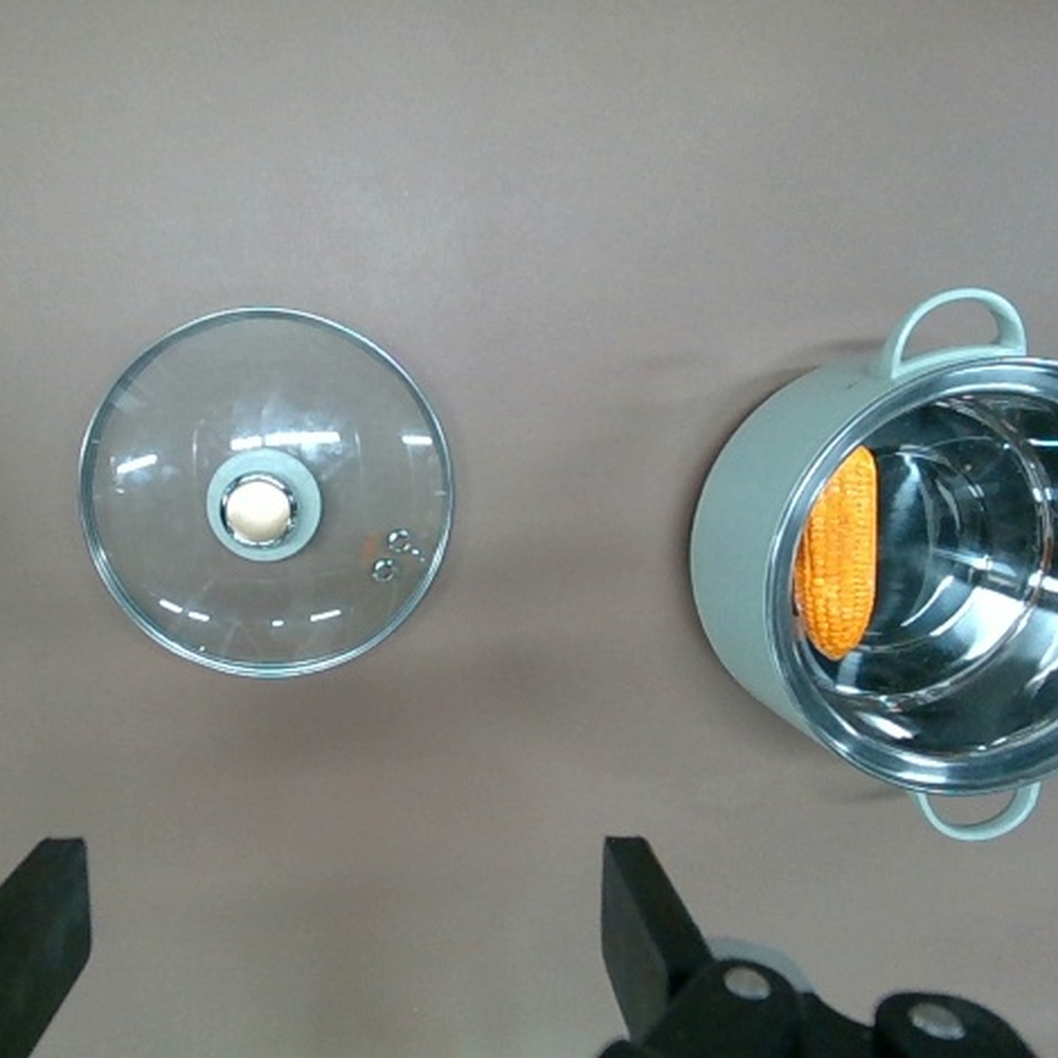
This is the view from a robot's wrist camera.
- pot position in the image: [757, 568]
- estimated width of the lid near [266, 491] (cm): 23.8
